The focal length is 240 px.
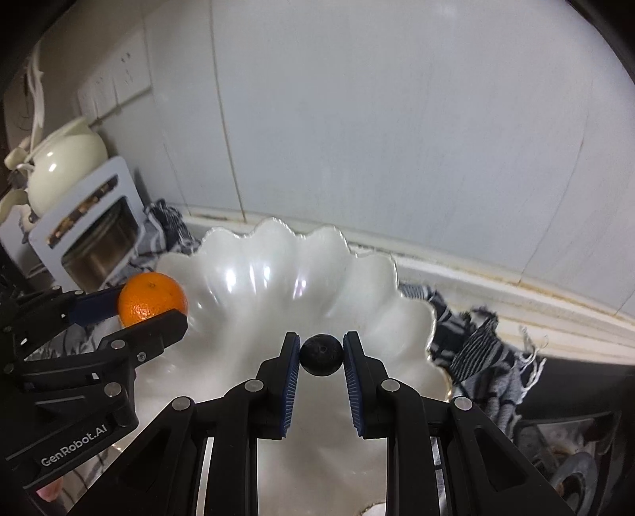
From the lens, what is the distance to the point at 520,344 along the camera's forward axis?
21.0 cm

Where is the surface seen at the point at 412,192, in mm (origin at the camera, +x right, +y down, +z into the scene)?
(81, -71, 198)

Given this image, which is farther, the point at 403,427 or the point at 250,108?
the point at 250,108

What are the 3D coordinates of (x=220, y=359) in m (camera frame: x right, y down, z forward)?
(-0.097, 0.084, 0.211)

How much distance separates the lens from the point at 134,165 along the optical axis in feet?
0.909

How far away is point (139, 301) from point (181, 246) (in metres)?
0.212

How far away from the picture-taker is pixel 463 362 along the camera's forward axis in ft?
0.594

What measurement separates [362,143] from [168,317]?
0.189 m

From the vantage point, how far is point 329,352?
111 mm

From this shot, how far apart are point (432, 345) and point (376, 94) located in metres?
0.221

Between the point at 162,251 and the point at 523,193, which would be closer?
the point at 523,193

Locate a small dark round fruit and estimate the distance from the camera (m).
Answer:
(320,354), 0.111 m

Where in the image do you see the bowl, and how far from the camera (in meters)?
[389, 302], 0.205 meters

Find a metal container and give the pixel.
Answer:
[95,238]

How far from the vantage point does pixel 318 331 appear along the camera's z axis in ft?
0.761

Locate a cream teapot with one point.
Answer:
(64, 163)

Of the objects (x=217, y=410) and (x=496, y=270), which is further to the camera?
(x=496, y=270)

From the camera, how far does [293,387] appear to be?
0.296 feet

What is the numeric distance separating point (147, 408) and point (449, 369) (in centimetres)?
27.2

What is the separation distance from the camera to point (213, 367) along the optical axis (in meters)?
0.205

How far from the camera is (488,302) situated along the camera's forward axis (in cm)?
23.3
